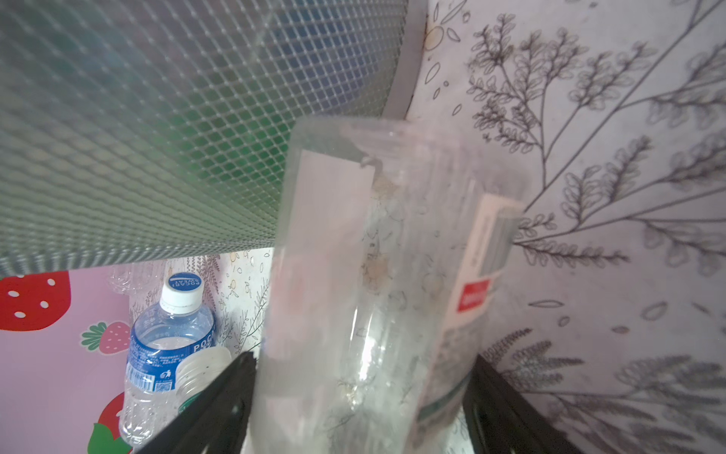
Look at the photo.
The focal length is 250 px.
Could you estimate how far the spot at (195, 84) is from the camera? 0.067 metres
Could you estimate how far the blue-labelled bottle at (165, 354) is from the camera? 0.213 metres
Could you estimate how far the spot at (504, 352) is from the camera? 0.091 metres
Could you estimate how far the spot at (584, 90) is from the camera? 0.079 metres
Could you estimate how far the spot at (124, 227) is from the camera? 0.080 metres
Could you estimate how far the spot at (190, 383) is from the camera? 0.191 metres
